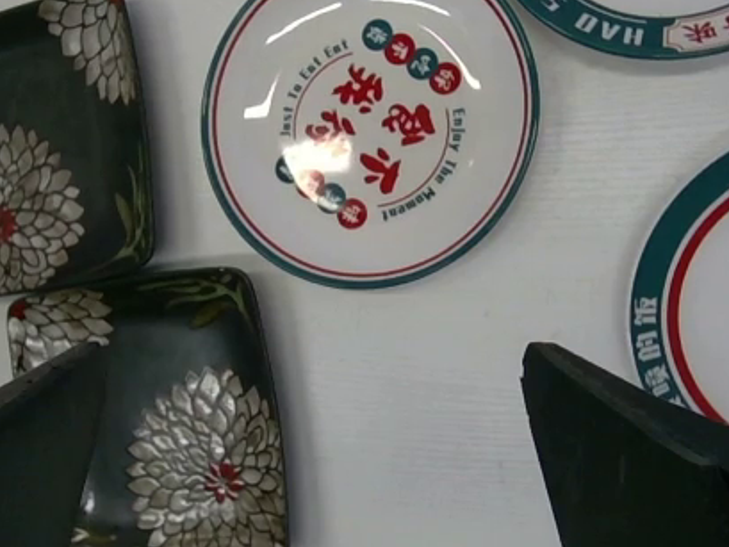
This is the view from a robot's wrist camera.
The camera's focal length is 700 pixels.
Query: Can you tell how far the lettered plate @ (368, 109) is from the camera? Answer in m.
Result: 0.415 m.
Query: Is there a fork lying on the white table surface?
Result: No, there isn't.
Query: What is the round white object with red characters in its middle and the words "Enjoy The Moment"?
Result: A plate
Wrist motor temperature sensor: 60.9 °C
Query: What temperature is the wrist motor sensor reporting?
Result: The wrist motor sensor reports 60.9 °C.
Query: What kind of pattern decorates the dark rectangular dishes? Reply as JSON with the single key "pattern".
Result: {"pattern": "floral"}
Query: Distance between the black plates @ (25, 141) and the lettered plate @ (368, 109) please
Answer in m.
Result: 0.245 m.
